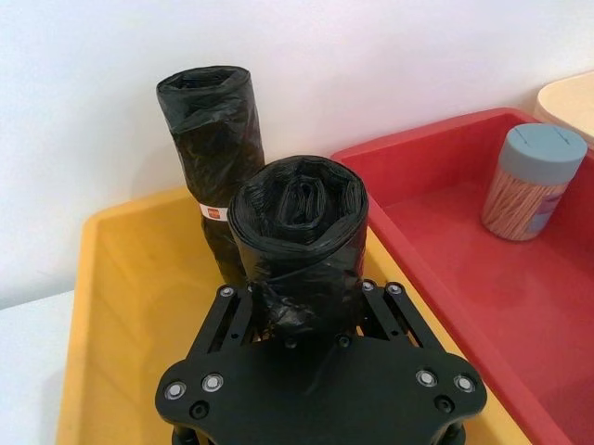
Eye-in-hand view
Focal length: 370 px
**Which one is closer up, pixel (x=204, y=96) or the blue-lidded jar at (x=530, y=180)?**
pixel (x=204, y=96)

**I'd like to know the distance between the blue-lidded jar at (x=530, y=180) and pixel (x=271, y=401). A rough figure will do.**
25 cm

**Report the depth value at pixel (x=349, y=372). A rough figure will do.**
11 cm

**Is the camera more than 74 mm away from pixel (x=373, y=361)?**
yes

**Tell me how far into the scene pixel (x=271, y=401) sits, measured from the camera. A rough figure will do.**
10 cm

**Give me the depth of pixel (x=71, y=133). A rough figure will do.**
24 cm

